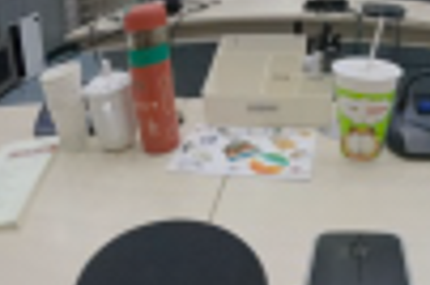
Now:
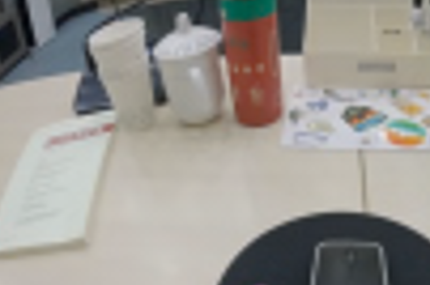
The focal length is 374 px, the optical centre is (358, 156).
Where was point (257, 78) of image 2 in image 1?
[152, 114]
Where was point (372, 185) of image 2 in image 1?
[223, 202]
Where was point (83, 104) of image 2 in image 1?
[42, 128]
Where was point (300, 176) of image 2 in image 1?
[171, 193]
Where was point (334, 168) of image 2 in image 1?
[199, 188]
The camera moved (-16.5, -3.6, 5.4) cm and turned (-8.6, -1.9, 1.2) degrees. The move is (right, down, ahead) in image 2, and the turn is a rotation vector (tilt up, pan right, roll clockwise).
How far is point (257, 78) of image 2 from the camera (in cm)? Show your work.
Match in image 1: (152, 114)
Lens distortion: too large to triangulate
Estimated depth: about 42.5 cm
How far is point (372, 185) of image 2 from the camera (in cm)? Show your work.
Match in image 1: (223, 202)
Lens distortion: too large to triangulate
Estimated depth: about 38.9 cm
